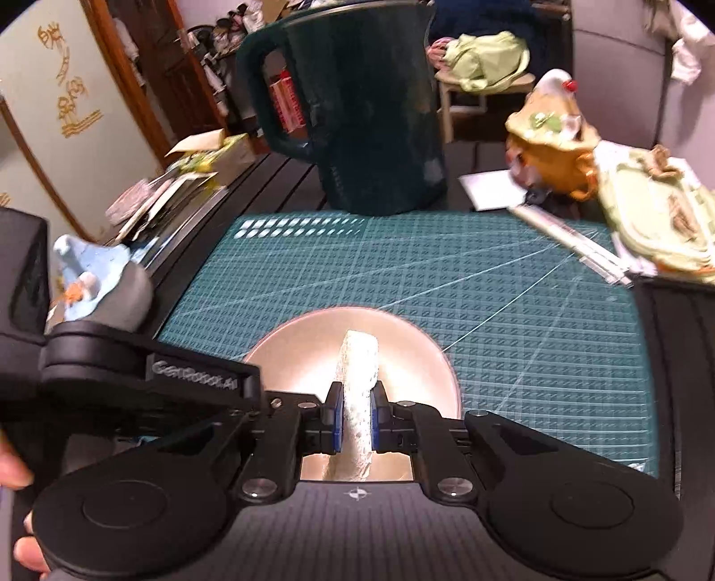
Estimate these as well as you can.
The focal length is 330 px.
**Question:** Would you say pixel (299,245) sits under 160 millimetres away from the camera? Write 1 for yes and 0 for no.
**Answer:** 0

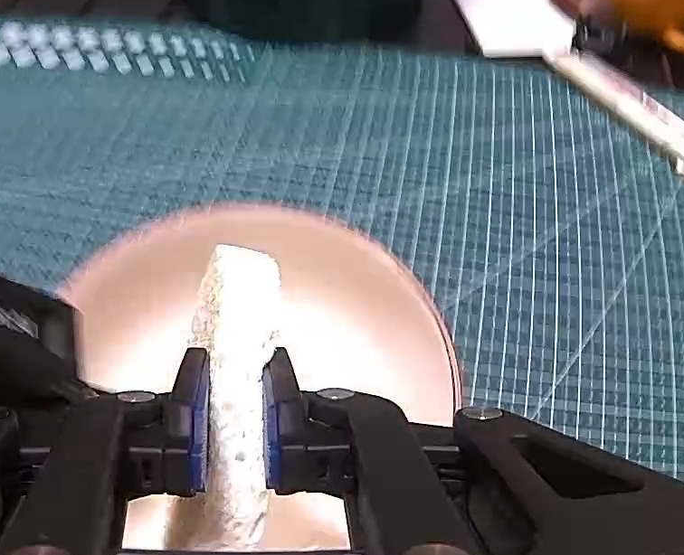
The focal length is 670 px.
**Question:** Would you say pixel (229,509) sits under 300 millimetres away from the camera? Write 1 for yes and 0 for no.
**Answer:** 1

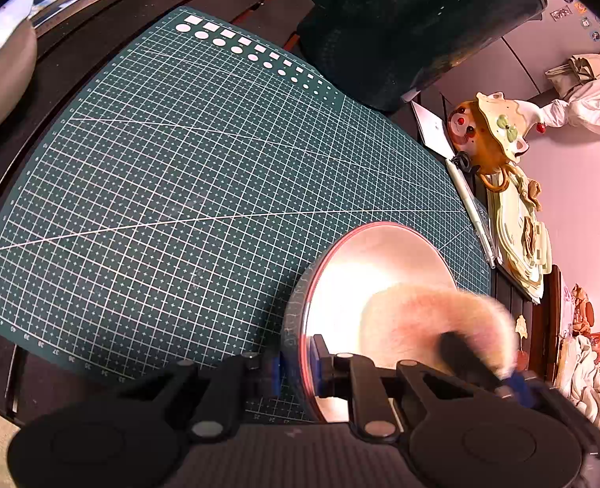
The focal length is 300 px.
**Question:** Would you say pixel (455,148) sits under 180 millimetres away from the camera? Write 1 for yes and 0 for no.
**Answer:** 0

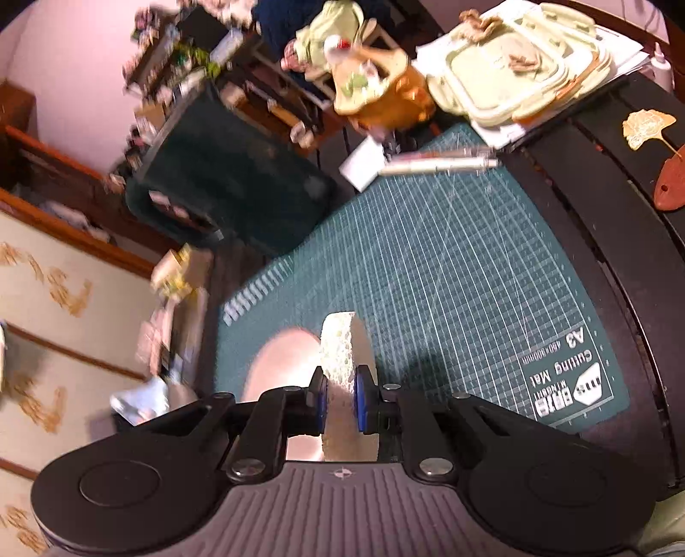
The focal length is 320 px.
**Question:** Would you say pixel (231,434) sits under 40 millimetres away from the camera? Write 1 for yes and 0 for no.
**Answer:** 0

